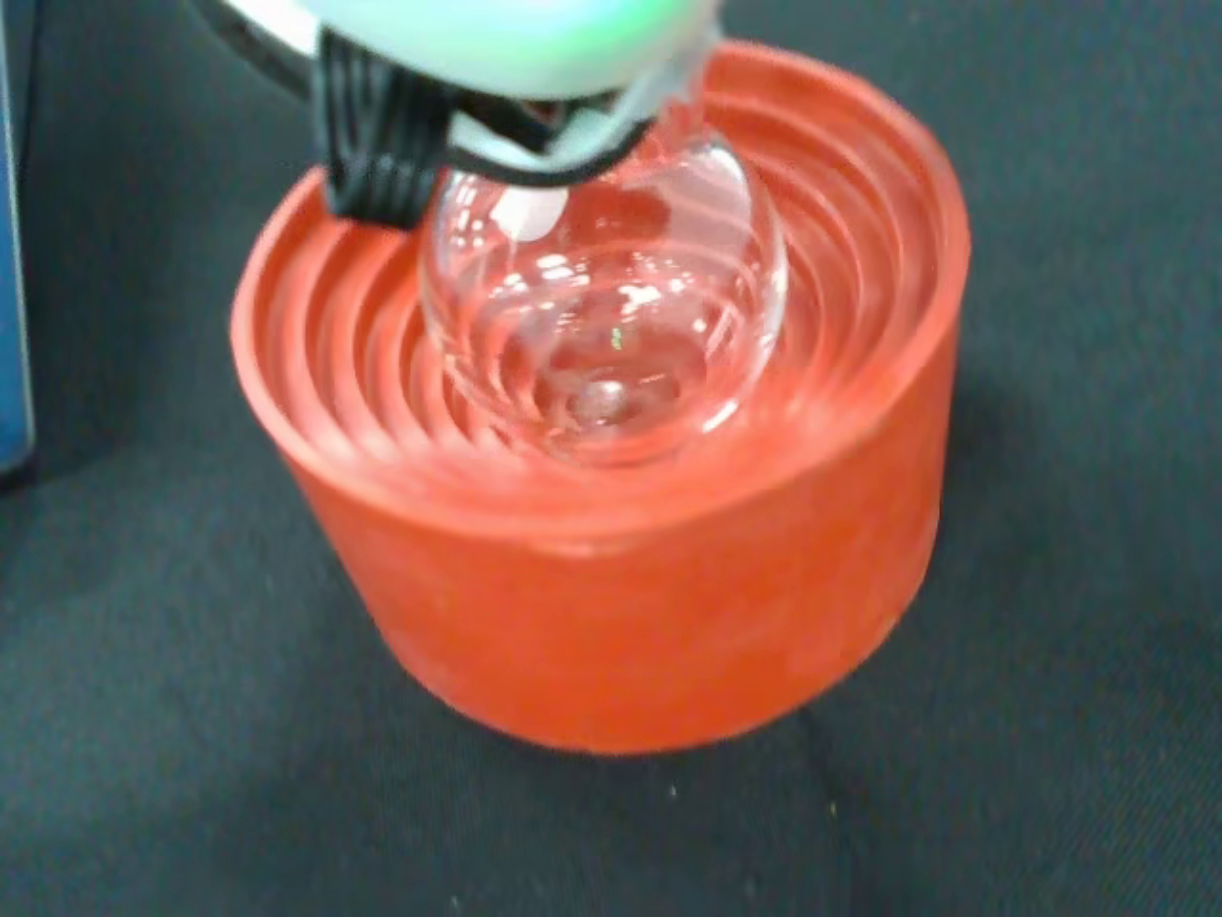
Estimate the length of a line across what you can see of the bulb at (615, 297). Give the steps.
Physical size ≈ 4.7 cm
Endpoints: (441, 352), (783, 245)
Apparent size = √((783 − 441)² + (352 − 245)²) = 358 px
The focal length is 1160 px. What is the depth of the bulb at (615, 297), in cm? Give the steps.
Distance from the camera = focal length × physical size ÷ apparent size = 1160 × 4.7 ÷ 358 = 15.2 cm
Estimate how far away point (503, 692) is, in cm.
15.3
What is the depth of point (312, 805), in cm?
16.1
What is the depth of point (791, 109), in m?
0.169
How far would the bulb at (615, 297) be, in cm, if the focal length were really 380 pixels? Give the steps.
Distance from the camera = focal length × physical size ÷ apparent size = 380 × 4.7 ÷ 358 = 5.0 cm
